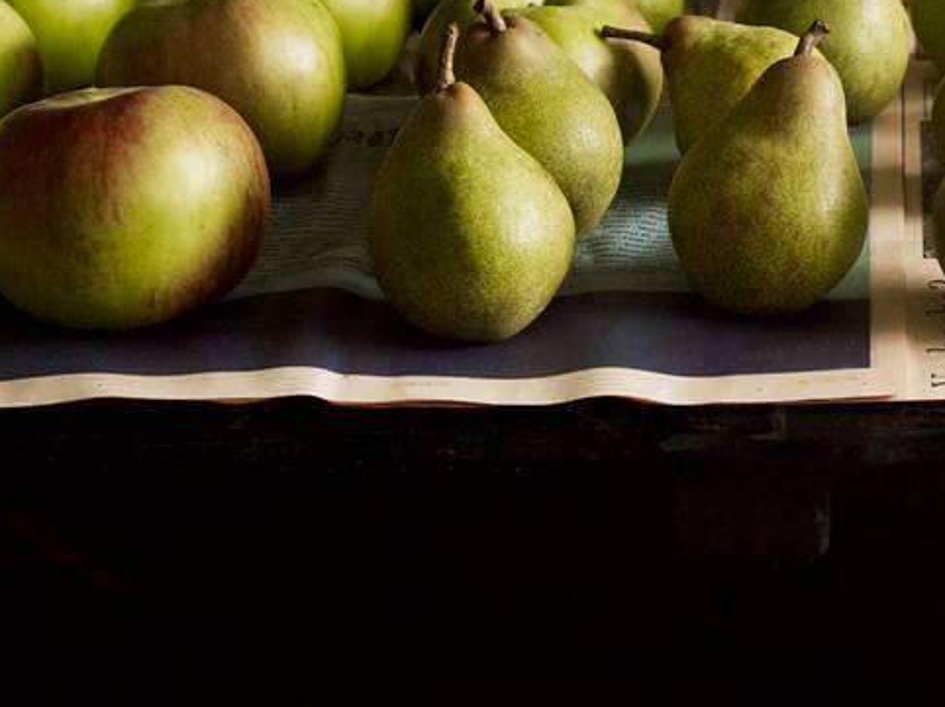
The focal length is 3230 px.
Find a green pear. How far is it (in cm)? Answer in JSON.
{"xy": [467, 220], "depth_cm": 100.5}
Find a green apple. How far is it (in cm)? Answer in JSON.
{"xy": [118, 204], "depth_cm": 100.3}
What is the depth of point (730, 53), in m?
1.119
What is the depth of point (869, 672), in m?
1.161
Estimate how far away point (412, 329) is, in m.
1.032
